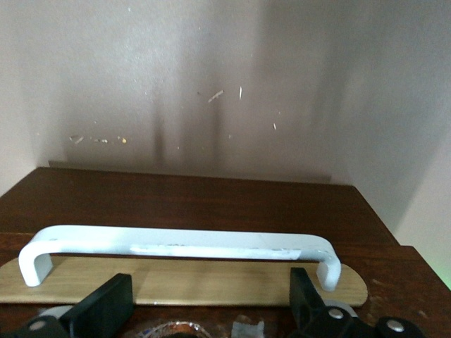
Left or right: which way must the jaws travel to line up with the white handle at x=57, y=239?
left
